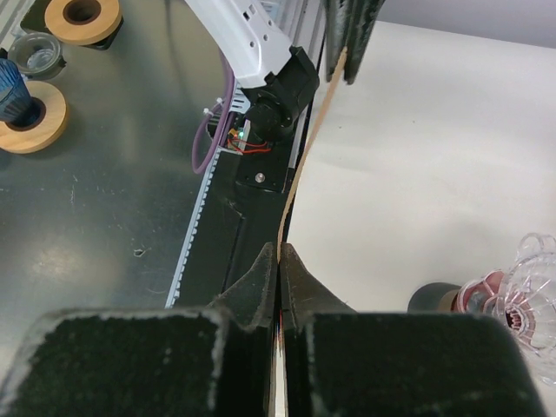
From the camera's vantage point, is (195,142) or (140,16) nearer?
(195,142)

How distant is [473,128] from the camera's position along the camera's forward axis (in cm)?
53.7

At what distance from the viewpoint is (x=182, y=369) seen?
0.030m

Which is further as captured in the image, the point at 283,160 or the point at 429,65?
the point at 429,65

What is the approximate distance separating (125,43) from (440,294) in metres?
0.630

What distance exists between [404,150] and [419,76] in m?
0.145

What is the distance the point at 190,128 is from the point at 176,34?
19.3cm

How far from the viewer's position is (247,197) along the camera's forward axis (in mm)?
495

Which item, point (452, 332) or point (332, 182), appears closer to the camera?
point (452, 332)

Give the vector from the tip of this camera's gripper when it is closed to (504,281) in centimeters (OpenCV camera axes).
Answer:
(18.2, 4.1, 12.4)

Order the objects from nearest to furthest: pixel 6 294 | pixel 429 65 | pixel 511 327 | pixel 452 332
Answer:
pixel 452 332
pixel 511 327
pixel 6 294
pixel 429 65

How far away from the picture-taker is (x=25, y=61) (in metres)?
0.554

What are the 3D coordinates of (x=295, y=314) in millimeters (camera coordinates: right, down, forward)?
(3, 22, 72)

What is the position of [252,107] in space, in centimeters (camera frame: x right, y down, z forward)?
(-3.7, -13.0, 42.9)

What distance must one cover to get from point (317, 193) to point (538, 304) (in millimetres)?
289

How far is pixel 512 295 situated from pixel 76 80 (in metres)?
0.675

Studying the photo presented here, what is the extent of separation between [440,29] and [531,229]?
0.385m

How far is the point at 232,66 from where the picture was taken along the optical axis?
39.0 cm

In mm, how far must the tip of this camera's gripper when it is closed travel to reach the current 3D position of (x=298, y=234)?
336

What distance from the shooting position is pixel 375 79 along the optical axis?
565 millimetres

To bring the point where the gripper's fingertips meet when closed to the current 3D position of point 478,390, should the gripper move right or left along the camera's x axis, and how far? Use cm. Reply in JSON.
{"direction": "right", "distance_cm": 1.8}

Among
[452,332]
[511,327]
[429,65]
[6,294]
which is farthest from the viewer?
[429,65]

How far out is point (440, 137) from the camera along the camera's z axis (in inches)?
20.95

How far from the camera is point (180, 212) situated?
48.9 centimetres

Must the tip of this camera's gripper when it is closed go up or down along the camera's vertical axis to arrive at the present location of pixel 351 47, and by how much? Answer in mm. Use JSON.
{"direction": "up", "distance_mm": 79}

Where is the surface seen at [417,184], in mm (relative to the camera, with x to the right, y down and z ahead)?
(203, -39, 507)

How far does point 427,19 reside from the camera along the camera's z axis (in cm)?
61.1
